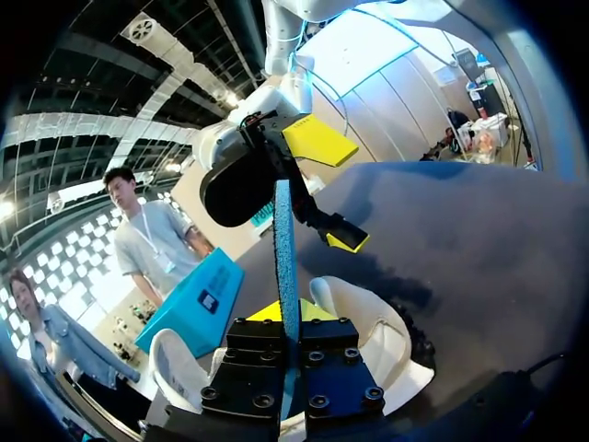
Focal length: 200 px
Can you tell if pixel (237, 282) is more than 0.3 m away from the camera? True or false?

true

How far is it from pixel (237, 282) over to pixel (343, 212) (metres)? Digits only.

0.404

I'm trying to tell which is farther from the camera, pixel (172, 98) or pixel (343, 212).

pixel (172, 98)

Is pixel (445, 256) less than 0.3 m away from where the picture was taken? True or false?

true

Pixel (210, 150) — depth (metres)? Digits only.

0.247

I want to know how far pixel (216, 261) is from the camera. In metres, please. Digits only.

0.590

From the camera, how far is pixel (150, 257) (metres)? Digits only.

0.859

